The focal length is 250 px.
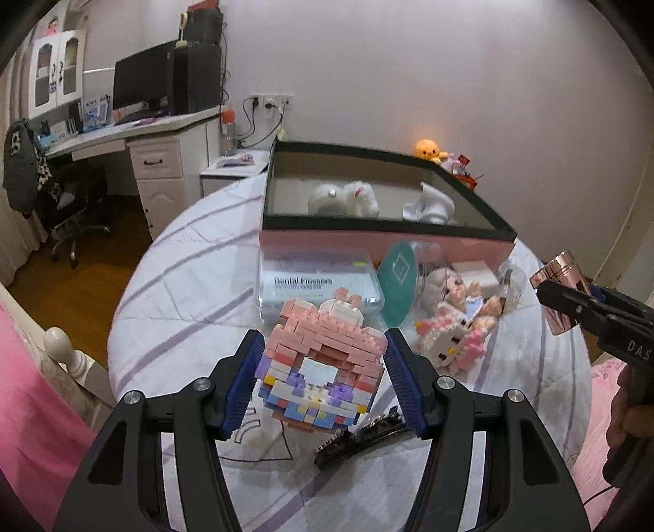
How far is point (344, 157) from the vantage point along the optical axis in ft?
1.245

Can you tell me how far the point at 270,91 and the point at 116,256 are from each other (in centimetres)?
131.0

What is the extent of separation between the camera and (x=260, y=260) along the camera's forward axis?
0.181 m

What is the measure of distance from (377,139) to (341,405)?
1.430 metres

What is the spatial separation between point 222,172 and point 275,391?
3.916 feet

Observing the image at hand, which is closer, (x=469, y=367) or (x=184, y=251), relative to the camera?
(x=469, y=367)

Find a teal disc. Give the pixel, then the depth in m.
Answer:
[399, 282], 0.171 m

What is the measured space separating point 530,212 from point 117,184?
326.6 centimetres

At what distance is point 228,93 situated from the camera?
3.628ft

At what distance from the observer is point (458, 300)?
0.576 ft

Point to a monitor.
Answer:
(143, 78)

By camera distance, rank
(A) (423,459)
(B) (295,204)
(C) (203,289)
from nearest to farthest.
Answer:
(A) (423,459) → (C) (203,289) → (B) (295,204)

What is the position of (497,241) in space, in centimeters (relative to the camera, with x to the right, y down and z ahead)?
(19.1, -3.0, 22.3)

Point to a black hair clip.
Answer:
(360, 440)

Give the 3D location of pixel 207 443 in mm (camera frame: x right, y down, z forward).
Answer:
(-29, 45, 49)

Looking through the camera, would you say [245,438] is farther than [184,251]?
No

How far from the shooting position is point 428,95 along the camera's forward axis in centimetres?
103.7

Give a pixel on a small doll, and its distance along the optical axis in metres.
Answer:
(458, 291), 0.180 metres

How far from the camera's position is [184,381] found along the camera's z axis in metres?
0.131

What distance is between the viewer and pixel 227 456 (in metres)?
0.102

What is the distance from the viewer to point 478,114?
1043mm
